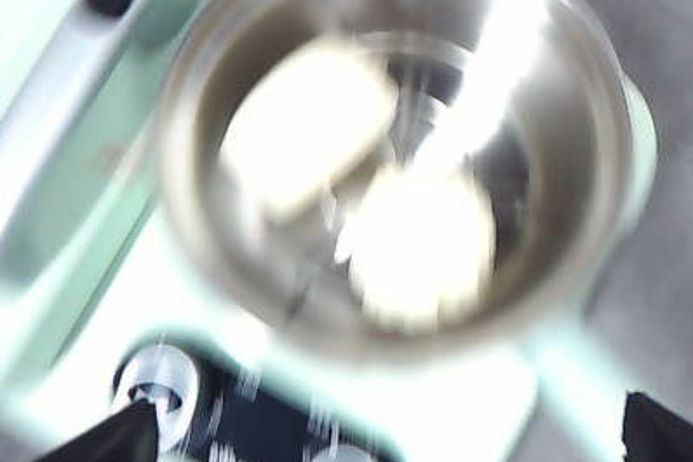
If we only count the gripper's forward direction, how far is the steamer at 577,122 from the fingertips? I'd say 14.5 centimetres.
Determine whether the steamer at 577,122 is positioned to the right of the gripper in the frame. Yes
